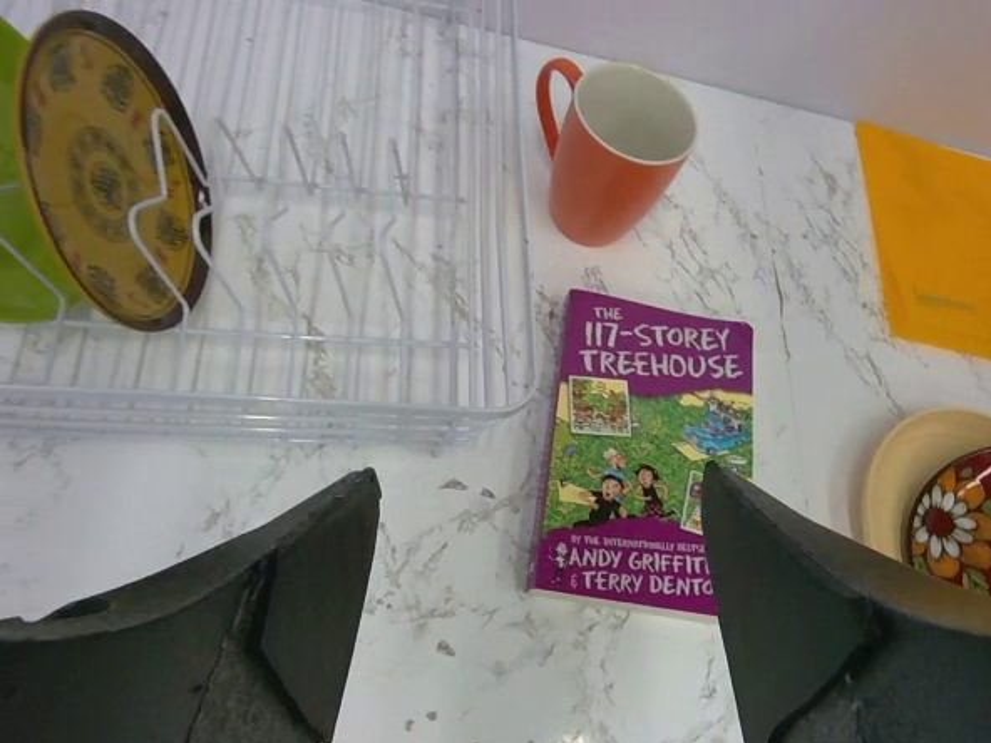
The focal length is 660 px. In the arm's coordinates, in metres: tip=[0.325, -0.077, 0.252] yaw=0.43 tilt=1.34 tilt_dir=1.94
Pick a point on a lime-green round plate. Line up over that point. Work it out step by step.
Lime-green round plate: at (19, 270)
Spot straight below the gripper: (437, 624)
Error right in the image: about -0.221 m
Error up in the image: about 0.151 m
Image right, in the arm's axes = (cos(yaw), sin(yaw)) = (cos(0.43), sin(0.43)) = (0.909, 0.417)
Image up, in the arm's axes = (-sin(yaw), cos(yaw)) = (-0.417, 0.909)
Move = error right * image right + error up * image up = -0.221 * (0.909, 0.417) + 0.151 * (-0.417, 0.909) = (-0.264, 0.045) m
New position = tip + move = (0.325, -0.077) + (-0.264, 0.045) = (0.061, -0.032) m
Distance to move = sqrt((-0.264)^2 + 0.045^2) = 0.268 m
Lined up to begin with (within 0.02 m)? 0.268 >= 0.02, so no
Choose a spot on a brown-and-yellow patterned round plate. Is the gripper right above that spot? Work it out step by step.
Brown-and-yellow patterned round plate: at (109, 168)
Spot straight below the gripper: (437, 624)
Error right in the image: about -0.189 m
Error up in the image: about 0.204 m
Image right, in the arm's axes = (cos(yaw), sin(yaw)) = (cos(0.43), sin(0.43)) = (0.909, 0.417)
Image up, in the arm's axes = (-sin(yaw), cos(yaw)) = (-0.417, 0.909)
Move = error right * image right + error up * image up = -0.189 * (0.909, 0.417) + 0.204 * (-0.417, 0.909) = (-0.257, 0.107) m
New position = tip + move = (0.325, -0.077) + (-0.257, 0.107) = (0.068, 0.030) m
Distance to move = sqrt((-0.257)^2 + 0.107^2) = 0.278 m
Lined up (within 0.02 m)? 0.278 >= 0.02, so no
